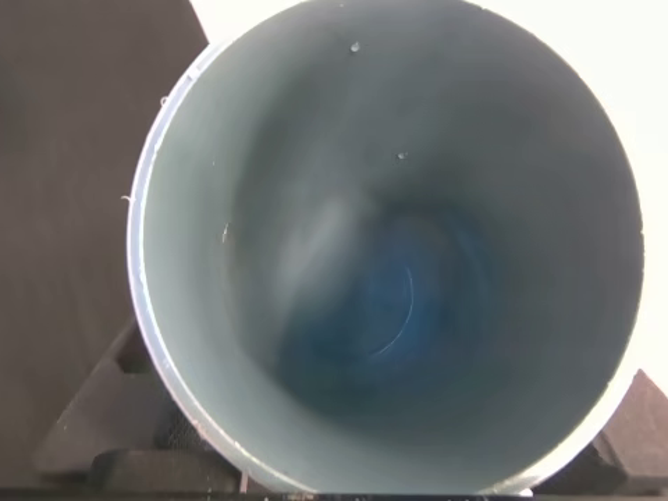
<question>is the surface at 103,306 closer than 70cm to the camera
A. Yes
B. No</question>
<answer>A. Yes</answer>
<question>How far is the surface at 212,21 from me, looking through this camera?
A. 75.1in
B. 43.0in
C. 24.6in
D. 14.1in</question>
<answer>D. 14.1in</answer>
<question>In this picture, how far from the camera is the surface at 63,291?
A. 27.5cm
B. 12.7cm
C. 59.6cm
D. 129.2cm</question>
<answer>A. 27.5cm</answer>
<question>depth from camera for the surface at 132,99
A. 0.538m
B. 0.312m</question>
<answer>B. 0.312m</answer>
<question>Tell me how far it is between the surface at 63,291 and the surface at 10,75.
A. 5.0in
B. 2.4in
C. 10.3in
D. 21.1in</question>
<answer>A. 5.0in</answer>
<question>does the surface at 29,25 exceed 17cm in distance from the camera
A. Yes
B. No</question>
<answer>A. Yes</answer>
